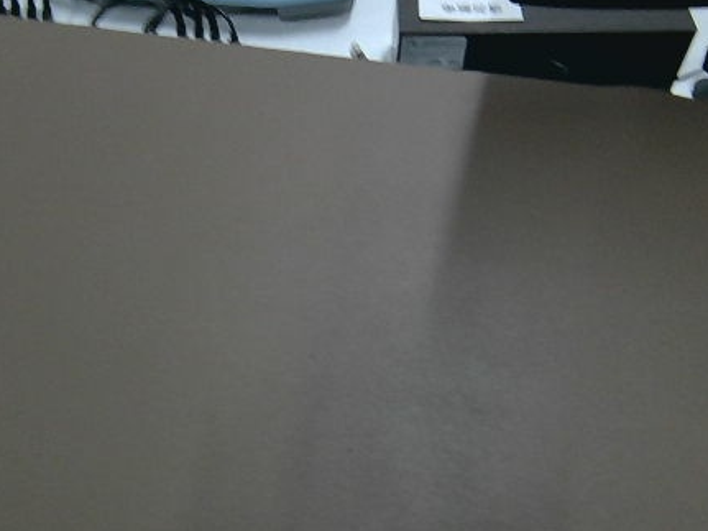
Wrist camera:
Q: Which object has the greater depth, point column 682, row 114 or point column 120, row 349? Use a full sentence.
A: In this photo, of point column 682, row 114 and point column 120, row 349, the more distant one is point column 682, row 114.
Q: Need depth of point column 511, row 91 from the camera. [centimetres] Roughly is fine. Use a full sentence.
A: The distance from the camera to point column 511, row 91 is 46 centimeters.
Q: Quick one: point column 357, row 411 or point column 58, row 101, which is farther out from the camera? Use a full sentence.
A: Of point column 58, row 101 and point column 357, row 411, the more distant from the viewpoint is point column 58, row 101.
